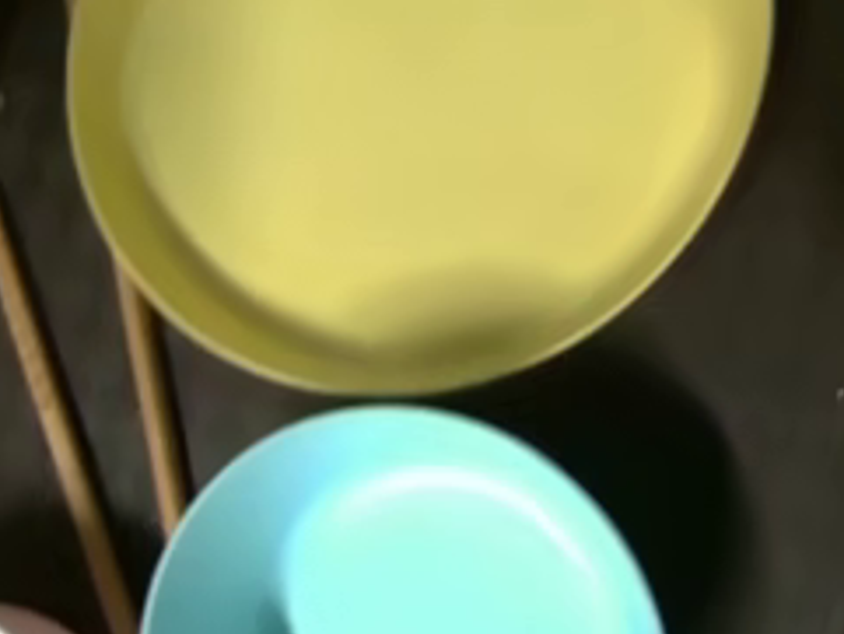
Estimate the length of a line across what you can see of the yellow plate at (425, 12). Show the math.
Physical span ≈ 18.6 cm
Edges: (71, 40), (768, 40)
Span in pixels = 768 − 71 = 697 px
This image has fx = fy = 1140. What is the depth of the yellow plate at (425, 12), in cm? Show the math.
Distance = focal length × physical span ÷ span in pixels = 1140 × 18.6 ÷ 697 = 30.4 cm
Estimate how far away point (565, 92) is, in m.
0.29
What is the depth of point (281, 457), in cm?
26.6
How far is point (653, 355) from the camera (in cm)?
28.0
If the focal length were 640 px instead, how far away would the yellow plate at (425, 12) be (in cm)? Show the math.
Distance = focal length × physical span ÷ span in pixels = 640 × 18.6 ÷ 697 = 17.1 cm
